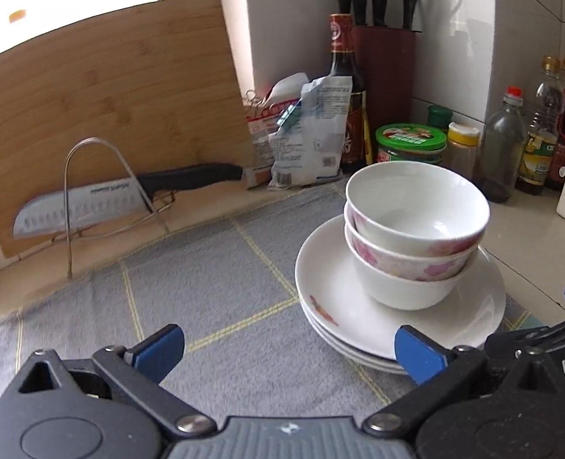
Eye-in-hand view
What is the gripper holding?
Nothing
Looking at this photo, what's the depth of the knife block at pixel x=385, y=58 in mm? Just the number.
431
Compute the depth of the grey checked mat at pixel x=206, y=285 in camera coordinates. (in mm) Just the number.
321
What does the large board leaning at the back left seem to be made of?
It seems to be made of wood or bamboo.
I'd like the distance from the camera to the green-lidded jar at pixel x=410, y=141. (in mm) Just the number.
399
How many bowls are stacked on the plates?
Three bowls
